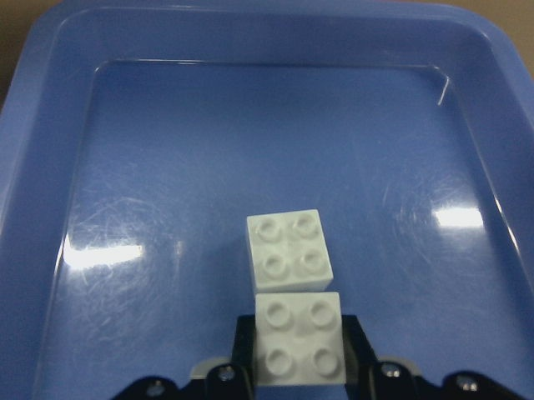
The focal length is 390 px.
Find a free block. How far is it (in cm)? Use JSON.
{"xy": [289, 262], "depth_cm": 16.0}
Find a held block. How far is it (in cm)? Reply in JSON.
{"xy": [299, 337], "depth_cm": 14.0}
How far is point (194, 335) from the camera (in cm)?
16.3
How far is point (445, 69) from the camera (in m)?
0.248
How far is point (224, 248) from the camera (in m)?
0.182
